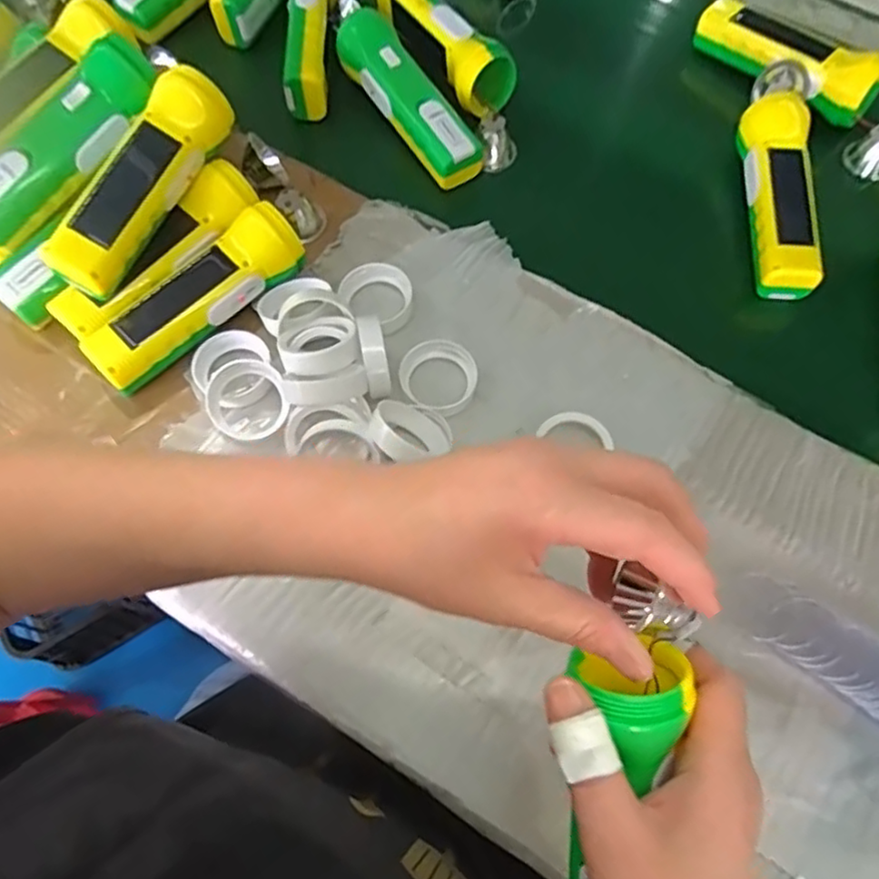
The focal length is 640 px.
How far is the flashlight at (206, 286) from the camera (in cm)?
44.6
